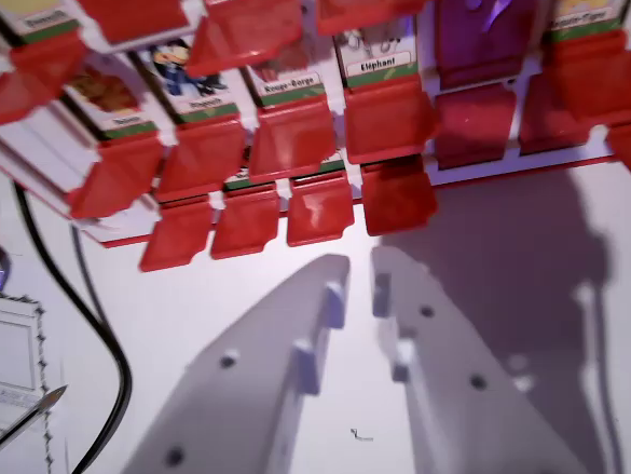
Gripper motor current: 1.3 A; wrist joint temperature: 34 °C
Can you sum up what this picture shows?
A two-fingered gripper is held over a white surface, facing a game board with red plastic flaps and small picture cards, with a dark cable lying to the left.

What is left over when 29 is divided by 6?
The remainder is 5.

Please identify which of the worktop at (x=501, y=333) and the Elephant card at (x=378, y=62) is nearest the camera.
Elephant card

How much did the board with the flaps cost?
The photo doesn't show what it cost, so I can't tell.

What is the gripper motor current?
The gripper motor current is 1.3 A.

The Elephant card at (x=378, y=62) to the worktop at (x=501, y=333), how far? I need it in centimetres. Leave out the unit.
13.4

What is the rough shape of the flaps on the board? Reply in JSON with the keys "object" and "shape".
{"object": "flaps", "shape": "roughly rectangular"}

